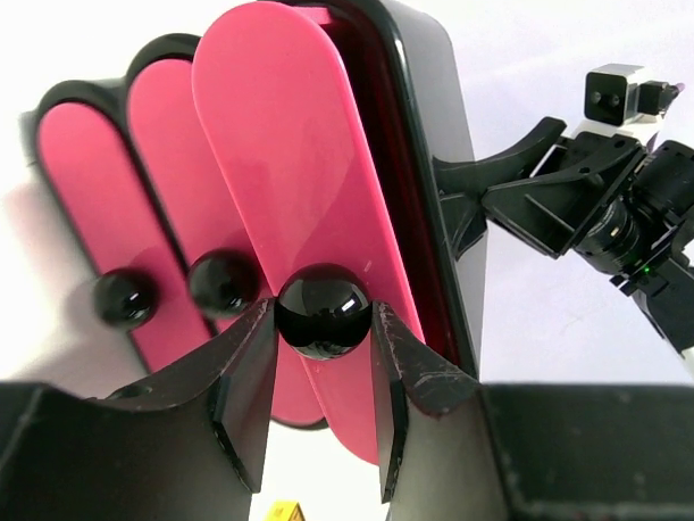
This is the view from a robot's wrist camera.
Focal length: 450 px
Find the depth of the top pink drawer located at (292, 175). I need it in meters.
0.139m
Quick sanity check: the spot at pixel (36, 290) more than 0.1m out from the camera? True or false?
true
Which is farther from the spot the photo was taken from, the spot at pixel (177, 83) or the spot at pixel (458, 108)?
the spot at pixel (458, 108)
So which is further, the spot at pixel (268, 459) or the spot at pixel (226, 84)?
the spot at pixel (268, 459)
